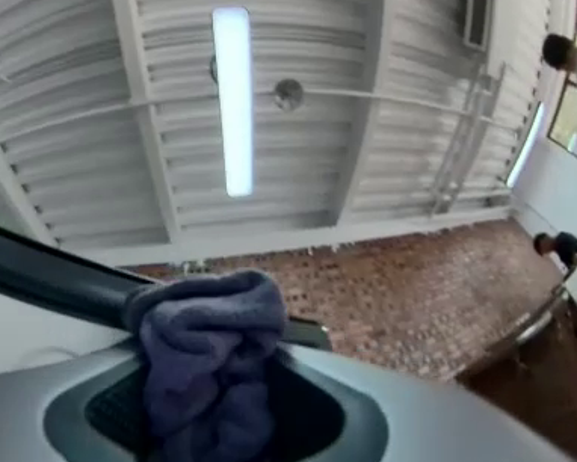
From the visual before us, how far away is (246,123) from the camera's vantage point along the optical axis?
132.7 centimetres

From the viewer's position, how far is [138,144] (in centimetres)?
145.9

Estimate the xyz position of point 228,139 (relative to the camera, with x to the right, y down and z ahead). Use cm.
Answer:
(-35.5, -58.7, 135.8)

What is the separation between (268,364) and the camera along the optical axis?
9.1cm

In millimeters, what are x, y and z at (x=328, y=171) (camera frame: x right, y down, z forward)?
(429, -615, 2428)

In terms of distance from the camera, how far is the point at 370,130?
202.8cm

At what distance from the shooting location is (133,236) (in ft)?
6.516

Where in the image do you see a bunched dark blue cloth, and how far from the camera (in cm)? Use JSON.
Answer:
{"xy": [213, 385], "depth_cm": 7.9}

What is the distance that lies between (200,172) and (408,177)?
2530mm

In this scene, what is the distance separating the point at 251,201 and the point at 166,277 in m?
1.127

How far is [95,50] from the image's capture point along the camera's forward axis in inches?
35.81

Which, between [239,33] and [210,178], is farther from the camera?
[210,178]

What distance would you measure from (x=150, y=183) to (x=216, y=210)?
728 mm

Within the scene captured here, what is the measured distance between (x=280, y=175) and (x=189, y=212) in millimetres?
978

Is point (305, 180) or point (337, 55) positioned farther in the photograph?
point (305, 180)

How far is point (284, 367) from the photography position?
3.29 inches

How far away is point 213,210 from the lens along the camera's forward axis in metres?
2.214
